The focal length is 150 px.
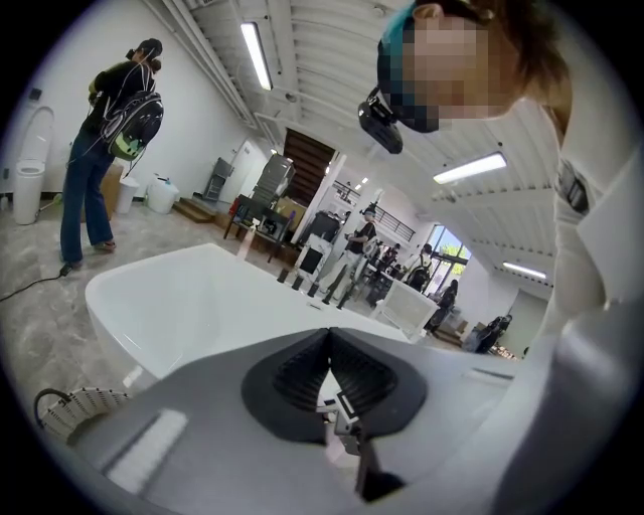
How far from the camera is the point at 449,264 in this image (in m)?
4.470

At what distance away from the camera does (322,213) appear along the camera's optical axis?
3118 millimetres

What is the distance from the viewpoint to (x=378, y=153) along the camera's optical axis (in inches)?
100.69

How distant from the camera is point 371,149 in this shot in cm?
236.9

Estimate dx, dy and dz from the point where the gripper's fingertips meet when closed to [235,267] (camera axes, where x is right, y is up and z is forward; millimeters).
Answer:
(-492, -7, 626)

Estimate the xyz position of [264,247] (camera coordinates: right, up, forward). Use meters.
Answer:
(-1.234, 0.157, 2.859)

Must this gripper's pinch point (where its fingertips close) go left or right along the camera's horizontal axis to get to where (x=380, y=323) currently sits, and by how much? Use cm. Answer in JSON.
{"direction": "right", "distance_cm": 38.4}

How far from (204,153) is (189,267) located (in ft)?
11.619

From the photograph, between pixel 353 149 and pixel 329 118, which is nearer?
pixel 329 118

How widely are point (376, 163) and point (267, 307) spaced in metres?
3.239

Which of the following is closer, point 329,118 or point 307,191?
point 329,118

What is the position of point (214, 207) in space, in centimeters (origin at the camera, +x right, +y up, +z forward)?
(-258.5, 111.9, 294.0)

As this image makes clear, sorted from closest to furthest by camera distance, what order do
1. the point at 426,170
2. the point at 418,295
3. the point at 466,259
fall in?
the point at 418,295
the point at 426,170
the point at 466,259

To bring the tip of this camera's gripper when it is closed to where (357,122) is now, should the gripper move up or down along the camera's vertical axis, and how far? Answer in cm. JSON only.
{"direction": "up", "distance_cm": 228.5}

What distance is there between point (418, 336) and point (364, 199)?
8.445 feet

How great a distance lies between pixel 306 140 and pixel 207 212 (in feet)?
8.820

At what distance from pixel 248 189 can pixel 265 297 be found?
5.279 metres

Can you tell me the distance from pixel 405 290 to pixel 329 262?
6.348ft

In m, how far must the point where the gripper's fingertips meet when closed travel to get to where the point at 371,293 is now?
3.540

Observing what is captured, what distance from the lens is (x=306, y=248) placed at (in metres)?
2.525

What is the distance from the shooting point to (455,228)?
312.5cm

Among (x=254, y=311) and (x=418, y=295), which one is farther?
(x=418, y=295)

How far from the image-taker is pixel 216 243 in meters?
2.049

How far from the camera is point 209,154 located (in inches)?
98.02

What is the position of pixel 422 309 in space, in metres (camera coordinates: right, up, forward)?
(0.803, -0.450, 1.101)

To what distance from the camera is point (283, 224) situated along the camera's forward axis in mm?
2446

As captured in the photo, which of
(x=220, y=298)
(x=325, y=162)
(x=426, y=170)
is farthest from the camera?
(x=325, y=162)
